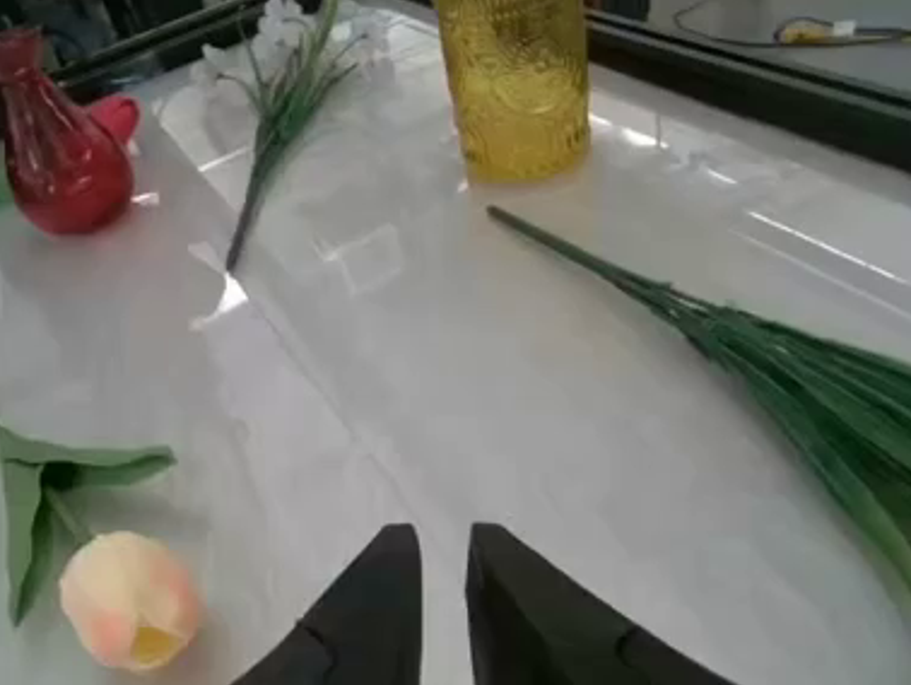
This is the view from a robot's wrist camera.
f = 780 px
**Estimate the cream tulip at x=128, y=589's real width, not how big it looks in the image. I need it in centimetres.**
around 3.2 cm

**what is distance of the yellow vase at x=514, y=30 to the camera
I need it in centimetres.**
around 32.4 cm

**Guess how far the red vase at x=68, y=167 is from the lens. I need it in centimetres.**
around 43.1 cm

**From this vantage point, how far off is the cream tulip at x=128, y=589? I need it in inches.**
around 8.1 in

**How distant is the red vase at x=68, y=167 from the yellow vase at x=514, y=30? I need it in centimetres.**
around 25.3 cm

